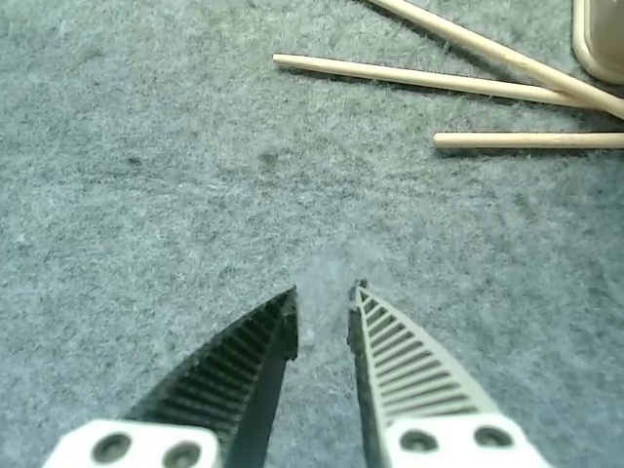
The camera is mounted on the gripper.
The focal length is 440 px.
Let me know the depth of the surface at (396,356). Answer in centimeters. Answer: 10.1cm
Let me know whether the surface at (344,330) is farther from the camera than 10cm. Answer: yes
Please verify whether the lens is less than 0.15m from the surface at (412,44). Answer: no
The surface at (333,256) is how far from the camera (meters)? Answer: 0.173m
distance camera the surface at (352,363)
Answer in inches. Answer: 6.3in
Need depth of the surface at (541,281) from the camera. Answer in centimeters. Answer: 15.8cm
